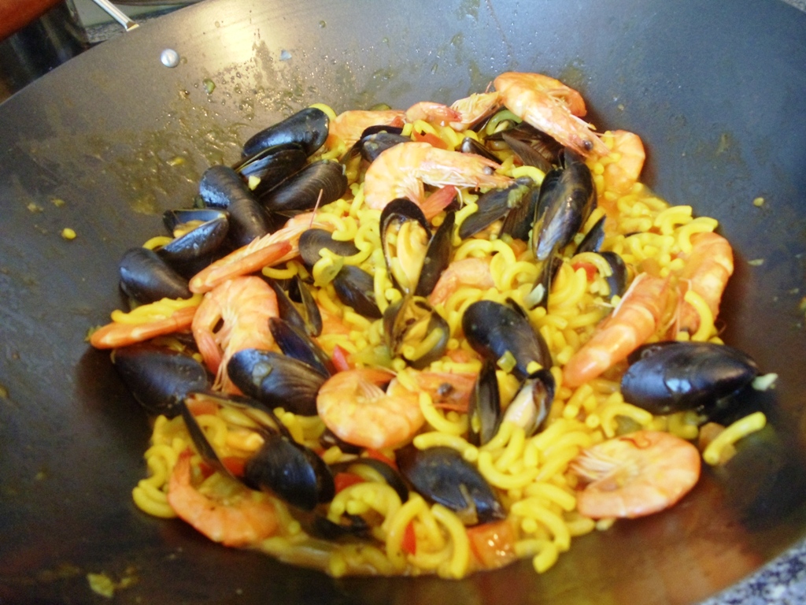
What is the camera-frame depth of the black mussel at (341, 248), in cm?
53.0
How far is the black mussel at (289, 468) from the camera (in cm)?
46.6
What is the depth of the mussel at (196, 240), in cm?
59.0
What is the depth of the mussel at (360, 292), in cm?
51.0
